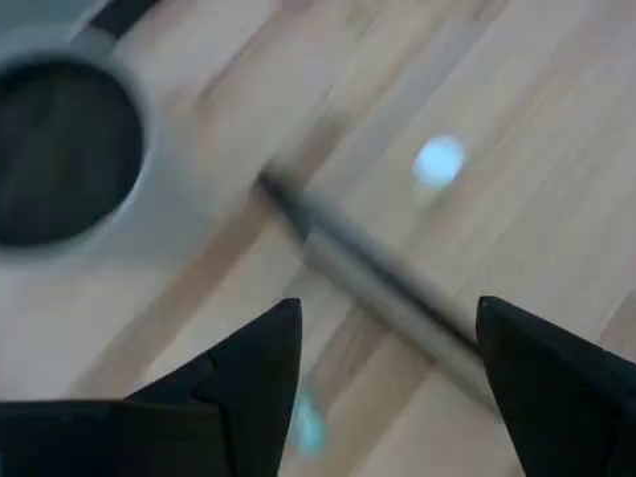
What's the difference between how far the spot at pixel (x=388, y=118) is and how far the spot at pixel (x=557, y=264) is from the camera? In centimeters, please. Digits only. 8.2
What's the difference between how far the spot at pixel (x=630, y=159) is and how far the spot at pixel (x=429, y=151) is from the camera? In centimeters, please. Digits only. 4.9
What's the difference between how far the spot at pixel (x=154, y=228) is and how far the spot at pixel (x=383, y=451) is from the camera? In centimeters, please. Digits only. 5.3
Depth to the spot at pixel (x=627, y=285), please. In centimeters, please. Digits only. 32.6
